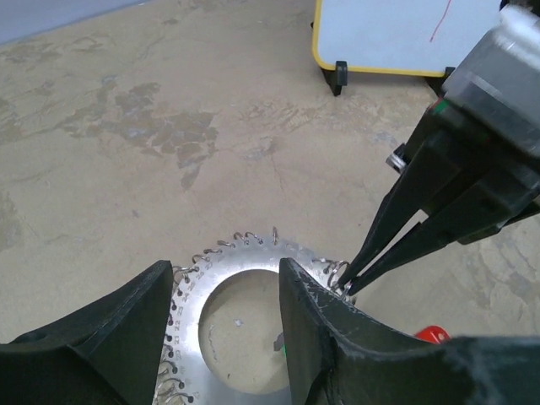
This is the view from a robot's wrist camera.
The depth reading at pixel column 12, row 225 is twelve inches.
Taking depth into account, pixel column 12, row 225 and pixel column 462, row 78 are fourteen inches apart.
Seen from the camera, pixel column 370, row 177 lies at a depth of sixteen inches.
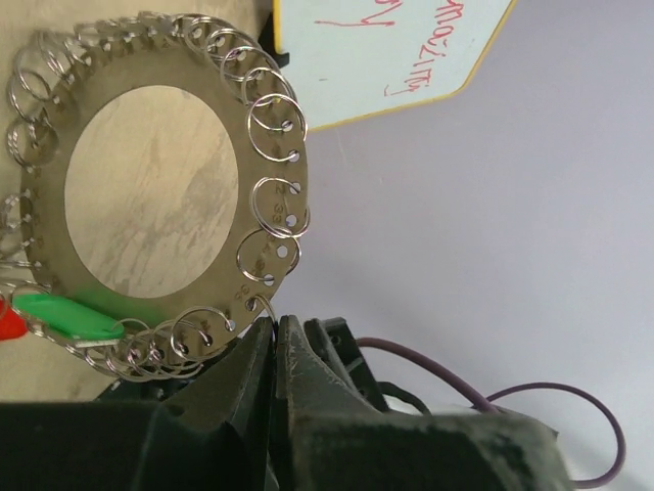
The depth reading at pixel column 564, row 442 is thirty inches.
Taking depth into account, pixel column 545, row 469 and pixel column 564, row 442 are thirty-five inches apart.
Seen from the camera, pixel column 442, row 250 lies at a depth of twenty-eight inches.
